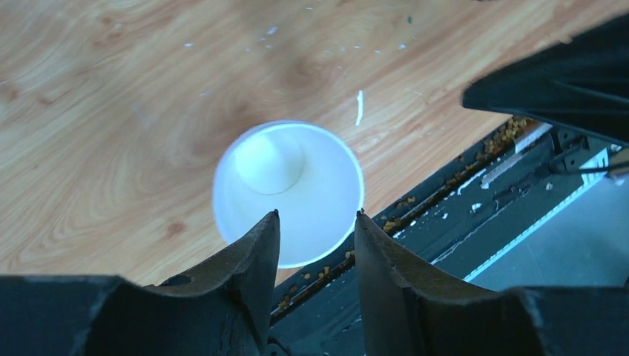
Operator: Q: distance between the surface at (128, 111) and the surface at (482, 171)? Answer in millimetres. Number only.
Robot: 372
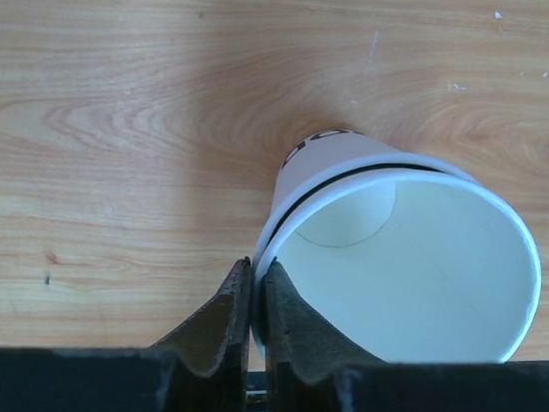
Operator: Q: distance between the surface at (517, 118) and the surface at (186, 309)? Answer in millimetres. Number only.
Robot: 230
